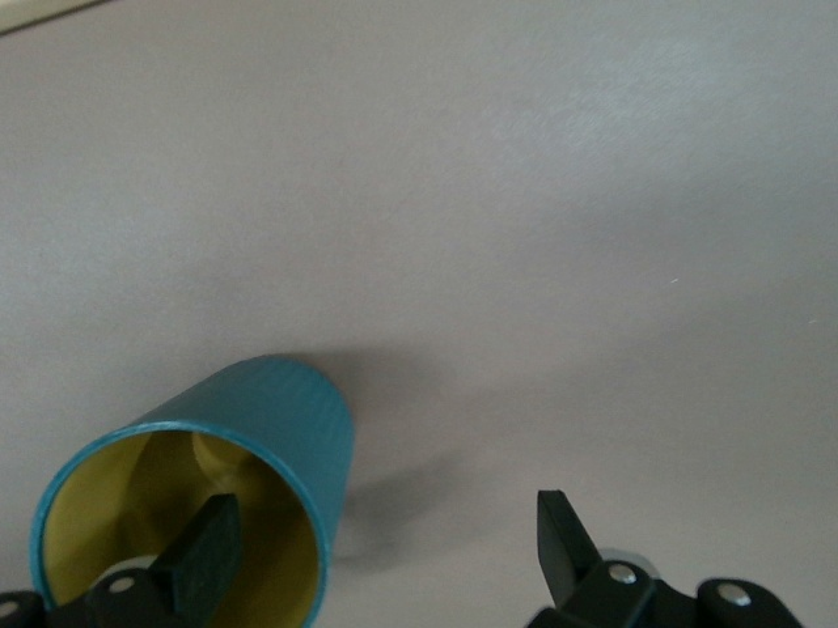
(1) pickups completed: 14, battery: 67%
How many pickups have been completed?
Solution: 14 pickups
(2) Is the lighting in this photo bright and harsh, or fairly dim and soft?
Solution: The lighting is fairly dim and soft, with blurry-edged shadows on the surface.
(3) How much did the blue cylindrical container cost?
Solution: Can't tell from the photo
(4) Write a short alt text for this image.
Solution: A blue cup with a yellow inside on a plain grey surface, with black gripper fingers at the bottom edge.
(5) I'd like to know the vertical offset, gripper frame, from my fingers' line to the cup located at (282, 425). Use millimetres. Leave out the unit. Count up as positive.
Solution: +28
